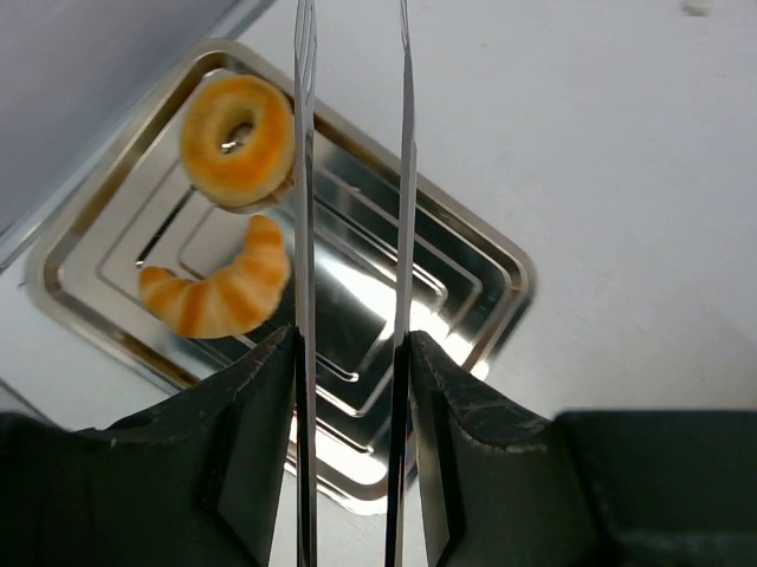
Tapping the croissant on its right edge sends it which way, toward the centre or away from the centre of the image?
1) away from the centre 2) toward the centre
1)
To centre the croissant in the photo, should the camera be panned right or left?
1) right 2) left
2)
